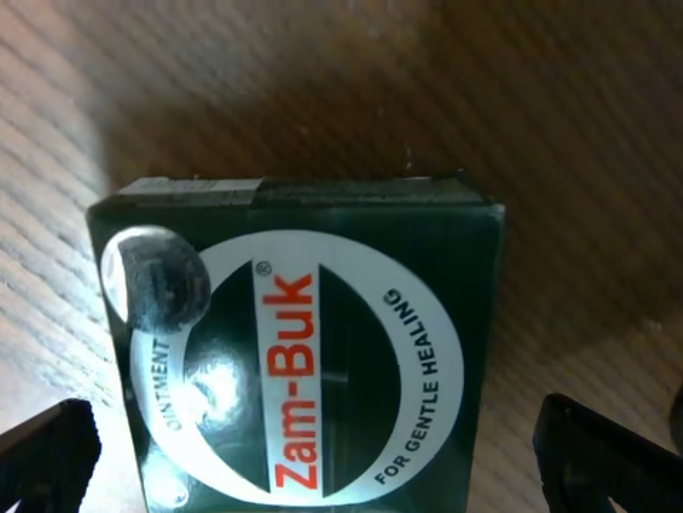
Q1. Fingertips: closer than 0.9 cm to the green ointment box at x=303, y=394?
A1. No

